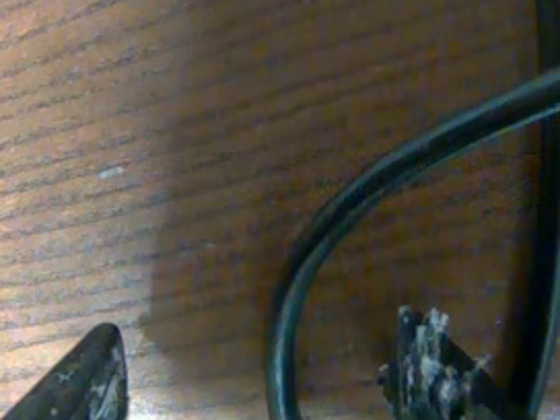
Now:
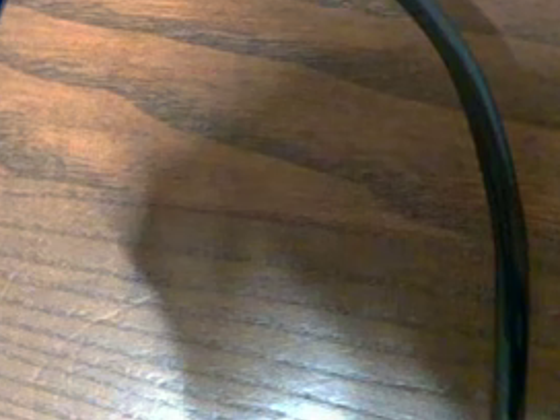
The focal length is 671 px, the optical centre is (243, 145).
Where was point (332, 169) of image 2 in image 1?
out of view
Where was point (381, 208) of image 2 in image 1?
out of view
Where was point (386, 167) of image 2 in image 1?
out of view
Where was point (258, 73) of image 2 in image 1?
out of view
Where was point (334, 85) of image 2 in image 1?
out of view
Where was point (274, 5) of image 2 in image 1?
out of view
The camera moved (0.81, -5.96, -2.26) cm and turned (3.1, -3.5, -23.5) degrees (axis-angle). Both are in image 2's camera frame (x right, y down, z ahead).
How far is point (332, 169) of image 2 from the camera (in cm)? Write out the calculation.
In image 1: out of view, so can't triangulate
Depth by eye: about 12.2 cm
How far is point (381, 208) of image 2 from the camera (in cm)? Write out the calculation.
In image 1: out of view, so can't triangulate
Depth by eye: about 11.9 cm
